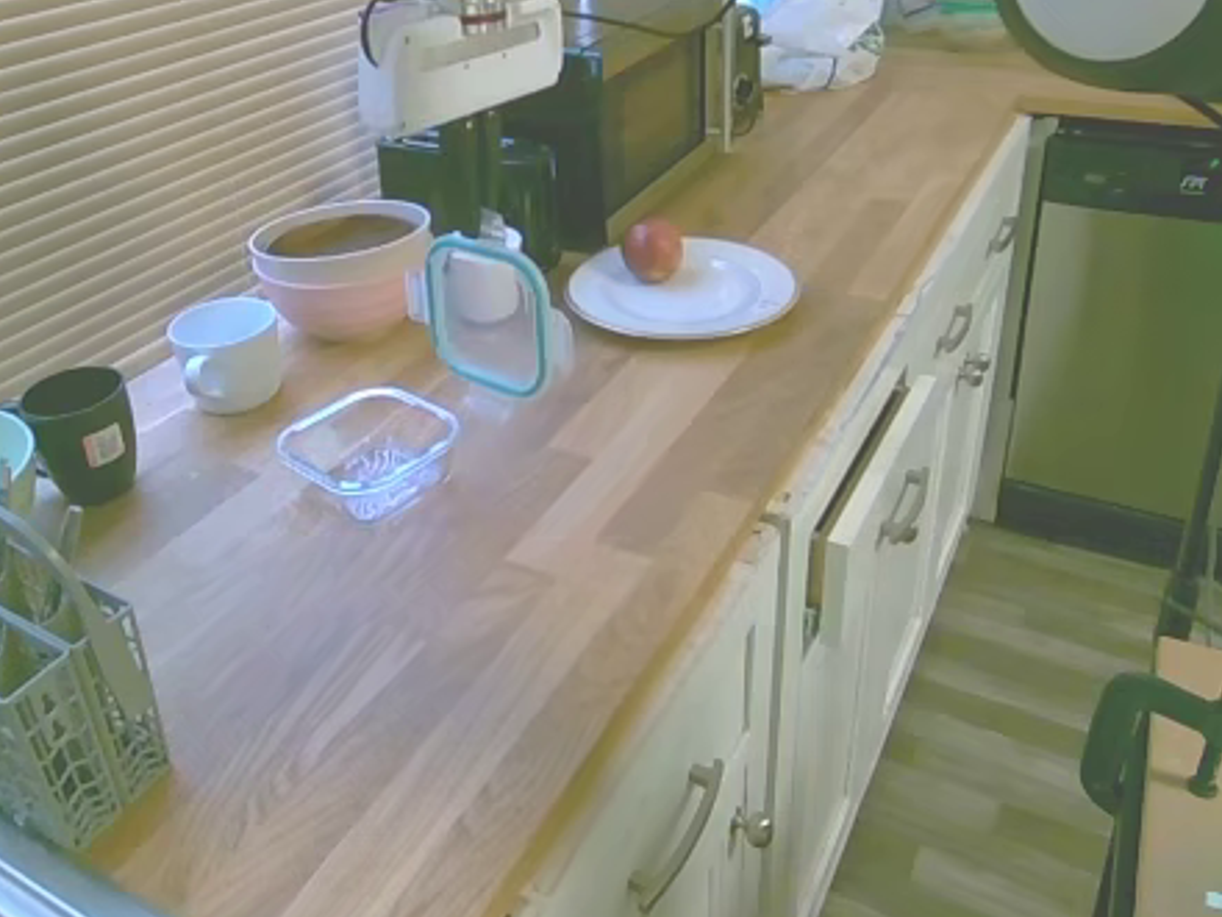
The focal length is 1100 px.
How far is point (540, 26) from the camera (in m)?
0.845
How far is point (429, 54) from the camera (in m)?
0.750
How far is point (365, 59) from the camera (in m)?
0.733
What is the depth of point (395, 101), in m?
0.730
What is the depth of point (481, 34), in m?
0.791
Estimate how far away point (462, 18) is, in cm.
76.7
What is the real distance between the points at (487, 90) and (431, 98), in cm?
6.2
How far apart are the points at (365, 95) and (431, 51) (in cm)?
5.6
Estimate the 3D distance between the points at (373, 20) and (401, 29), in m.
0.019
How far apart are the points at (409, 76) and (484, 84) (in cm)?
8.1
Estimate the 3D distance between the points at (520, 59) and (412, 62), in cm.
12.1
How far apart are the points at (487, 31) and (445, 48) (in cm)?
4.7
